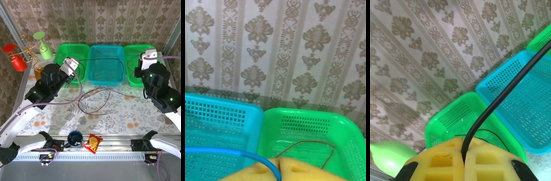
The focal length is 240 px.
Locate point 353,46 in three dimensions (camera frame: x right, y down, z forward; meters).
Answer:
(0.193, -0.109, 0.581)

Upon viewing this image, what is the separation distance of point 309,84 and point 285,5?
0.23 meters

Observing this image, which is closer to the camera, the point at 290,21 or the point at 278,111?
the point at 290,21

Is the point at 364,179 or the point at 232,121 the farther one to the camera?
the point at 232,121

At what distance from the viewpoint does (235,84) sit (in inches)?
25.91

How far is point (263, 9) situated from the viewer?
0.53 m

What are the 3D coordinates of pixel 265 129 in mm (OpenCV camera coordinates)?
(-25, 98, 607)

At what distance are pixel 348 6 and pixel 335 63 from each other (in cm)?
14.8

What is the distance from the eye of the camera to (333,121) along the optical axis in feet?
2.15

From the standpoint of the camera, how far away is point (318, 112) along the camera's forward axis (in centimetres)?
64.9

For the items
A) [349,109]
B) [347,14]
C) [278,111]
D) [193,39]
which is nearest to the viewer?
[347,14]

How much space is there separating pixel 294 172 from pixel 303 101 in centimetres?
61.4

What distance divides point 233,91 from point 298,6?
11.63 inches

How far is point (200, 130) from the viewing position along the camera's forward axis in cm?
65.5

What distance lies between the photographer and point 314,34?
1.859 ft

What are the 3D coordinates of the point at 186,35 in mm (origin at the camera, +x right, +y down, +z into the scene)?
(-220, -136, 576)

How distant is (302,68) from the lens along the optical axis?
62.3cm

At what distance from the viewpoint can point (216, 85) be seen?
2.170ft

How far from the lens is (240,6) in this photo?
0.53m

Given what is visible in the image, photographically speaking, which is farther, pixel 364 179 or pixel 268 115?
pixel 268 115

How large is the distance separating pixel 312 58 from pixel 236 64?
196 mm

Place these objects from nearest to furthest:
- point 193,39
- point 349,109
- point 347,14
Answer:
1. point 347,14
2. point 193,39
3. point 349,109

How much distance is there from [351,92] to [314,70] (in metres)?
0.13
